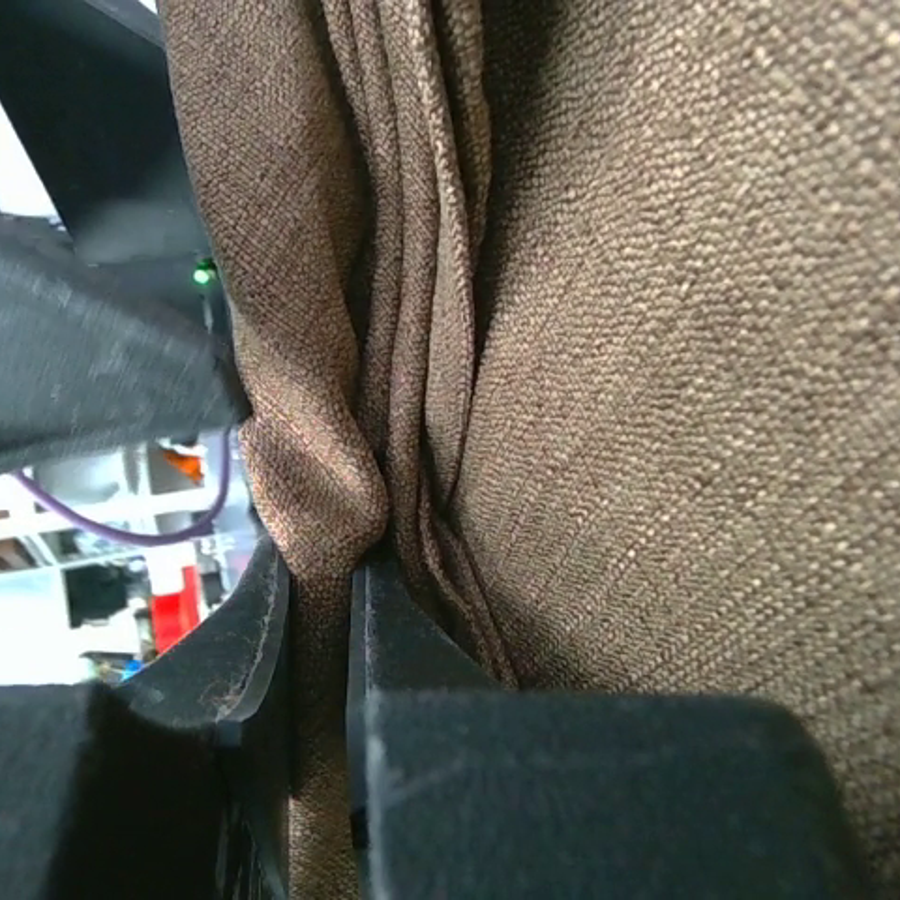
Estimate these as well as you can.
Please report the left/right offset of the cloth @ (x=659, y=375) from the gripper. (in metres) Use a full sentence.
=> The left-right offset of the cloth @ (x=659, y=375) with respect to the end effector is 0.036 m to the right.
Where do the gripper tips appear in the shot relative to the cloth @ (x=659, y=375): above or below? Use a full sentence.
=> The gripper tips appear below the cloth @ (x=659, y=375) in the shot.
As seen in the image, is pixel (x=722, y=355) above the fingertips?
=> Yes.
